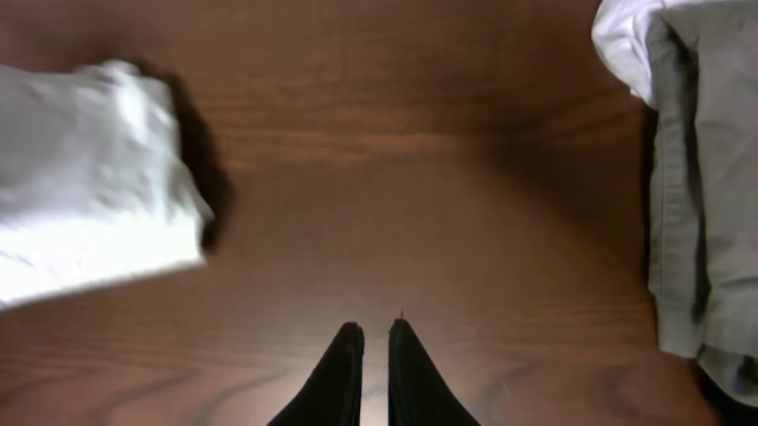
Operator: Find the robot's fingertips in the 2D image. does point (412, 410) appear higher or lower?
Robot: Point (412, 410) is lower in the 2D image.
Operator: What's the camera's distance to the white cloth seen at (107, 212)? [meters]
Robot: In camera coordinates, the white cloth seen at (107, 212) has a depth of 0.285 m.
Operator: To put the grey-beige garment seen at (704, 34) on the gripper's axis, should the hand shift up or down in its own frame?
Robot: In the gripper's frame, the vertical direction toward the grey-beige garment seen at (704, 34) is up.
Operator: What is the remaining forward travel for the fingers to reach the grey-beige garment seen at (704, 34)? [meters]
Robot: Counting only the direction the gripper points, the grey-beige garment seen at (704, 34) is ahead of the jaw tips by 0.223 m.
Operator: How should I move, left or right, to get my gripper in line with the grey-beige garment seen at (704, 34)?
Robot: For alignment with the grey-beige garment seen at (704, 34), the direction of travel is right.
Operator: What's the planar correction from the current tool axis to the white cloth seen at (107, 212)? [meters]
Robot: To center the white cloth seen at (107, 212) on the tool axis, the gripper moves 0.202 m left and 0.048 m down.
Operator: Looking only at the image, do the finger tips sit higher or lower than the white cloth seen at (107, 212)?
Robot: The finger tips are lower in the image.
